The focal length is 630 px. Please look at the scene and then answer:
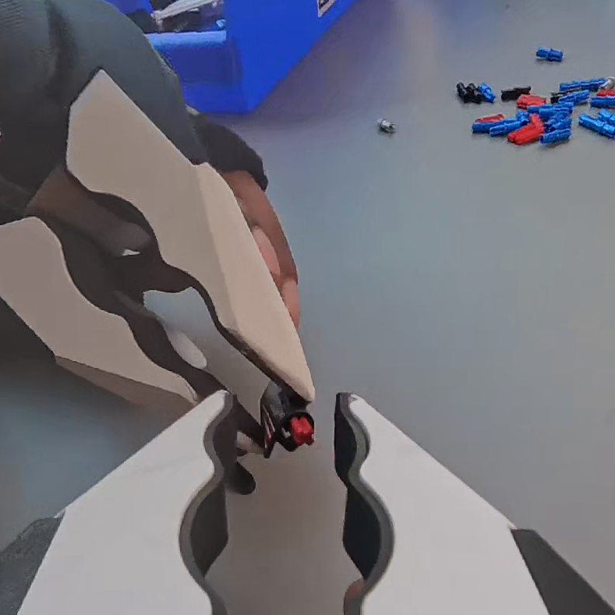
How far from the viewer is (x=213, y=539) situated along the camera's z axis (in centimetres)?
9.9

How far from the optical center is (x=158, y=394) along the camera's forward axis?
0.531 ft

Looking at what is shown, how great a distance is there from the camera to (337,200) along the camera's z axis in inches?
14.18

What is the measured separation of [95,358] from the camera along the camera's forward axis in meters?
0.168

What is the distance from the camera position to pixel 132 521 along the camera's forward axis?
8.8cm

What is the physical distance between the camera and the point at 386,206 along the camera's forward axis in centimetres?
34.8

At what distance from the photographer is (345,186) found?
36.9 cm

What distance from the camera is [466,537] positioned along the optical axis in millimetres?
87

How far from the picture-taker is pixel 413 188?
0.355 metres
